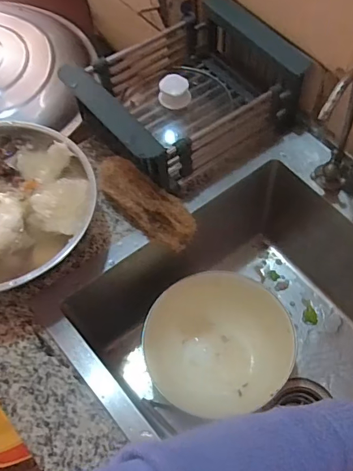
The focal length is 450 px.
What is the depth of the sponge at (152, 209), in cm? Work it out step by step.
Edge pixels: (97, 167), (191, 240)
Real size ~ 15.0 cm
Size in pixels = sqrt((191 - 97)**2 + (240 - 167)**2) = 119 px
Distance from the camera = focal length * real size / size in pixels = 450 * 15.0 / 119 = 56.7 cm
